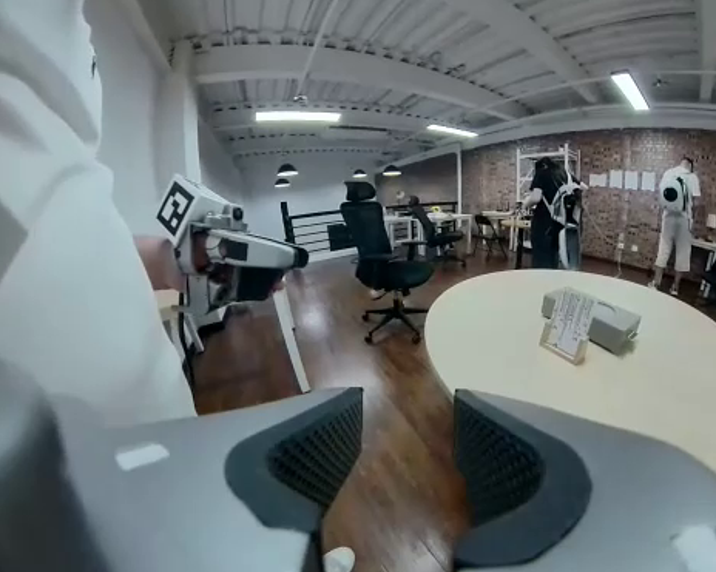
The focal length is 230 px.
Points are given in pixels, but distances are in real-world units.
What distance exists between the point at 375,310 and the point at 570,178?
7.368 ft

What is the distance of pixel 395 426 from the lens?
1100 mm

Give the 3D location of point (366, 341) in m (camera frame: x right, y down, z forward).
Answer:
(0.062, 0.449, 1.873)

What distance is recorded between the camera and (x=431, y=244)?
11.327 ft

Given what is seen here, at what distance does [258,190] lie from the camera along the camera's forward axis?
529.0 cm

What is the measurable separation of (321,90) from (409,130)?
2228 mm

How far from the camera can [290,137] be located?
4965 millimetres

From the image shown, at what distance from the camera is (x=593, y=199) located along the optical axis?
247.4cm

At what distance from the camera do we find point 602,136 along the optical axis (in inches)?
78.73

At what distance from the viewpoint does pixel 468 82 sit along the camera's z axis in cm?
260.2

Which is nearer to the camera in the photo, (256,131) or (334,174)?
(256,131)

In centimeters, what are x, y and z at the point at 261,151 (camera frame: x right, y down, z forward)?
(-233.5, -304.7, 495.4)

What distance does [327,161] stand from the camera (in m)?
5.522

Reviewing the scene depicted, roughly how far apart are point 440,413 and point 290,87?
14.361 ft

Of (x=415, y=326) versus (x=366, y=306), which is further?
(x=366, y=306)

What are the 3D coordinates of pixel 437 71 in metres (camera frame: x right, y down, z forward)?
(0.968, -3.043, 2.440)

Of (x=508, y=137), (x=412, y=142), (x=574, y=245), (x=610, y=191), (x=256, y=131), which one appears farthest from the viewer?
(x=412, y=142)

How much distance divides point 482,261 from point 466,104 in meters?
2.621

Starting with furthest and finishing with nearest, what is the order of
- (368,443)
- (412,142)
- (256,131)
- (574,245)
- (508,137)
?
(412,142) > (256,131) > (508,137) > (574,245) > (368,443)

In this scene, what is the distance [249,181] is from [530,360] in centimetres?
621.2

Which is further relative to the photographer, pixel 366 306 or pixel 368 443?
pixel 366 306

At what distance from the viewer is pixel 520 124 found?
324.1 centimetres

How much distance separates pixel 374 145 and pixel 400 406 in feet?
19.712
